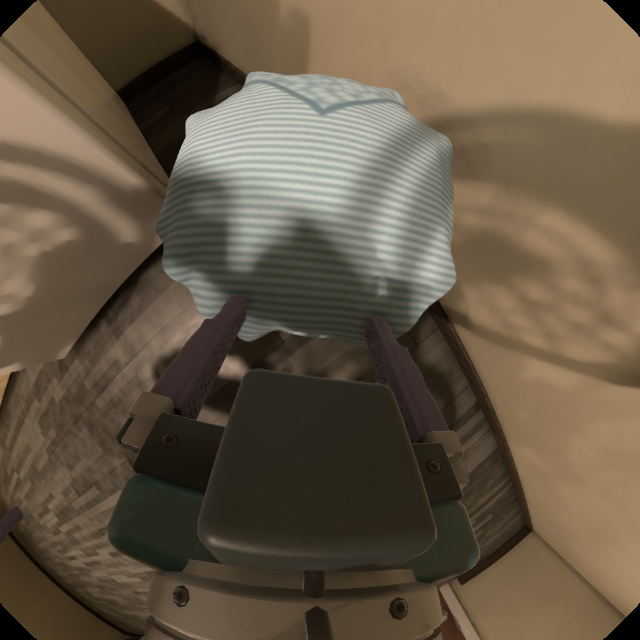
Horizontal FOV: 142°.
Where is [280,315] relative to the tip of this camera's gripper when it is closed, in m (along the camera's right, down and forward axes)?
(-0.020, -0.001, 0.011)

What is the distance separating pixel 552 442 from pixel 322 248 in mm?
591

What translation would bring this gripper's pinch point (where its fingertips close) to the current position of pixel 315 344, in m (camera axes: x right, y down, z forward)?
(-0.002, 0.055, 0.387)

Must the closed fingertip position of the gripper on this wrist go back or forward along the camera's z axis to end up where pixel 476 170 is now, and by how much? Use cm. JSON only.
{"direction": "forward", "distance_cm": 4.6}

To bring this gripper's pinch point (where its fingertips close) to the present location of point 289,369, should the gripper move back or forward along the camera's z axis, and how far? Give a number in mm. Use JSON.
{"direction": "back", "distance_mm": 116}

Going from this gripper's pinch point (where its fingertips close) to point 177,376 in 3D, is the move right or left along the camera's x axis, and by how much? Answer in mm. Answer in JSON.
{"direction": "left", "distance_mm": 44}

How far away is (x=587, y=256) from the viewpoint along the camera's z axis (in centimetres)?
14.4

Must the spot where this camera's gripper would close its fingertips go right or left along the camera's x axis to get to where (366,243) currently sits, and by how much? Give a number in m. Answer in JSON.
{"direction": "right", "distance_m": 0.039}

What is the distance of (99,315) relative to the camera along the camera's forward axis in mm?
505

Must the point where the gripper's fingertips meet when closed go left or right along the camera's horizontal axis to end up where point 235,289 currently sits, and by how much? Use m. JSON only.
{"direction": "left", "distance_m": 0.051}

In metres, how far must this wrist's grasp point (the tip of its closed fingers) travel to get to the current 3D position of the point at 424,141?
0.178

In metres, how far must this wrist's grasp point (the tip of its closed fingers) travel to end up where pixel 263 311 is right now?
0.034

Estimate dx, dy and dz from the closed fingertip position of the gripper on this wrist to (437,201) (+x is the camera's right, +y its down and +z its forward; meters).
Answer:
(0.100, -0.091, 0.005)

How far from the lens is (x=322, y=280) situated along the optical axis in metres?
0.168

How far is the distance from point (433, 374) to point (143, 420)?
0.628 meters

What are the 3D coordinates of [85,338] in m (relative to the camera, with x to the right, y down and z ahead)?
(-0.651, 0.051, 0.504)

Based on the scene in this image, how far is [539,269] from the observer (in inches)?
8.53

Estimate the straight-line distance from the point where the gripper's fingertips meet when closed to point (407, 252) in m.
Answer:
0.085

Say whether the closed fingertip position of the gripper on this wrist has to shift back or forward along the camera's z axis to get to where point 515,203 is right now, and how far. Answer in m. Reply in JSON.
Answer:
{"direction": "forward", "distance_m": 0.028}

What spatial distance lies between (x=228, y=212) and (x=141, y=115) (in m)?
0.798
